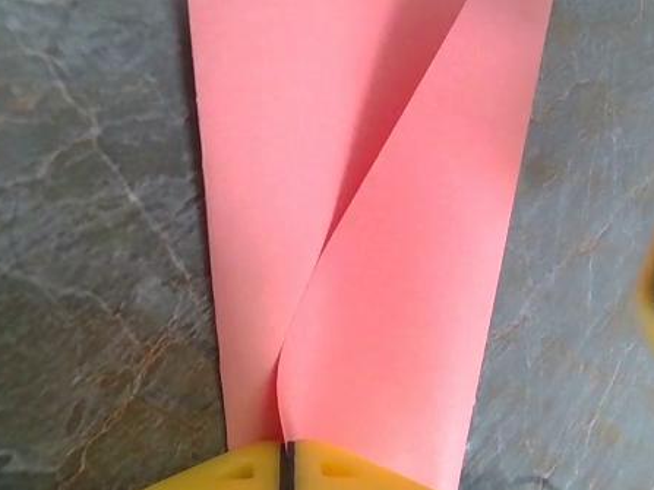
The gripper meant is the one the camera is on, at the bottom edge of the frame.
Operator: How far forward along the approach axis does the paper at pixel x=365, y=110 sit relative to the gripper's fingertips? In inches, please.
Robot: About 0.7 inches
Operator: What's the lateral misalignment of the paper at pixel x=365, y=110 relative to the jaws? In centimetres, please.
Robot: Right: 1.2 centimetres
